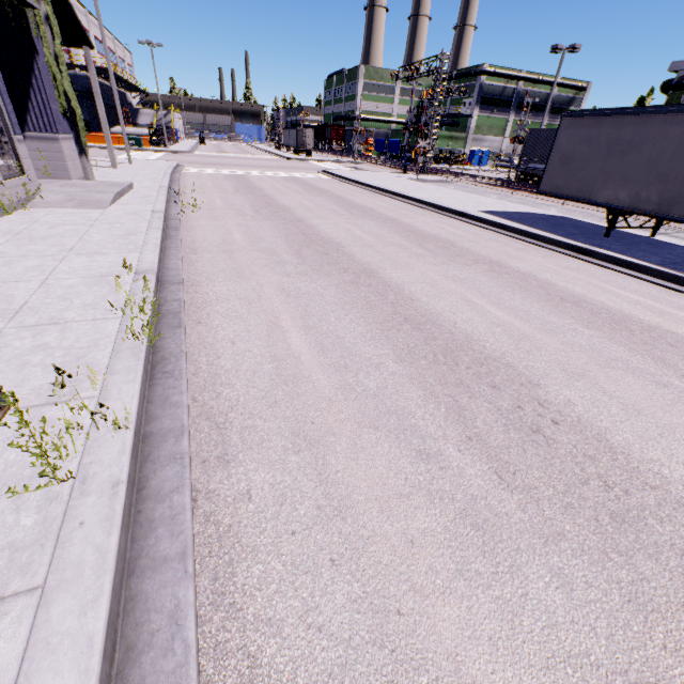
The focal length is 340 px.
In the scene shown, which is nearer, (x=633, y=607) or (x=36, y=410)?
(x=633, y=607)

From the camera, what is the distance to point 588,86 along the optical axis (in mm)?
64375

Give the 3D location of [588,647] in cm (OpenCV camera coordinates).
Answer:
(147, 182, 204)

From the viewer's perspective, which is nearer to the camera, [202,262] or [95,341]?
[95,341]

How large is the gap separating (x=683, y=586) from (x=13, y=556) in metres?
4.34

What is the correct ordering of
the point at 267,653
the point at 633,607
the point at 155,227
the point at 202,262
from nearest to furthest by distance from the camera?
the point at 267,653
the point at 633,607
the point at 202,262
the point at 155,227

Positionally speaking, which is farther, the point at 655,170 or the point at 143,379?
the point at 655,170

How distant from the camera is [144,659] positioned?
1803mm

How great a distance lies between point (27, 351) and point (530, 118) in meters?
83.3

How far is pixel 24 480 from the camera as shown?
2430 mm

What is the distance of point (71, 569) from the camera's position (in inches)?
76.8

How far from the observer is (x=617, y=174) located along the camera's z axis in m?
11.0

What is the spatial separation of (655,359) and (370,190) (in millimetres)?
18351

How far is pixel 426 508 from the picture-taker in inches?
108

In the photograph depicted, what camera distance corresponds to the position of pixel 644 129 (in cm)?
1020

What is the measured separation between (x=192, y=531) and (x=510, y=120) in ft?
264

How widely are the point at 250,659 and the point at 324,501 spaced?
1.04m

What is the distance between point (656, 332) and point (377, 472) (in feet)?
19.9

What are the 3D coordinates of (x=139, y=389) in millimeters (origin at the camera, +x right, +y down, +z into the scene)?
(-1979, 465, 3342)

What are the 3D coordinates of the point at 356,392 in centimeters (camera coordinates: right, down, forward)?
(17, 59, 396)

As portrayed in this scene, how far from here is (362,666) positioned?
1.89 metres

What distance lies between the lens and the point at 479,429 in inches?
141

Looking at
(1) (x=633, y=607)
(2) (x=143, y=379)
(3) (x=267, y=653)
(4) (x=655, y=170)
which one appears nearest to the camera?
(3) (x=267, y=653)
